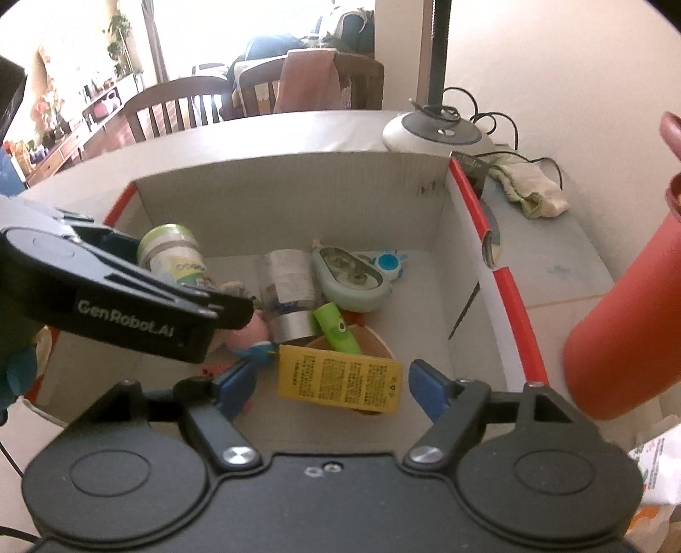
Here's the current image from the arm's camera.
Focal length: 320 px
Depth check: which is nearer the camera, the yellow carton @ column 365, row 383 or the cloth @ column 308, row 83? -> The yellow carton
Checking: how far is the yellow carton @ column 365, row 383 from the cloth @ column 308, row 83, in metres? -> 0.941 metres
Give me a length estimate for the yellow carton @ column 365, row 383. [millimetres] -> 69 millimetres
